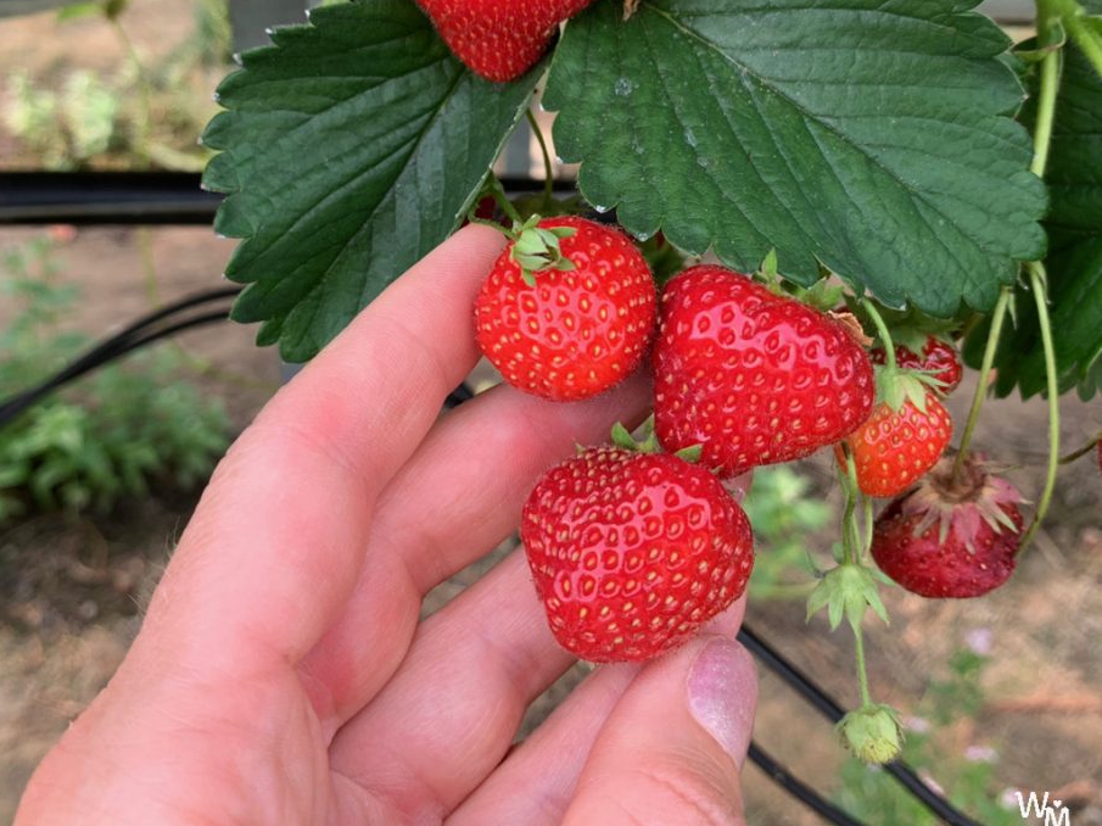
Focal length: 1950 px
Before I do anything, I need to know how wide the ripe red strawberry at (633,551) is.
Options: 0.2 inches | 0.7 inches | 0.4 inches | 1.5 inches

1.5 inches

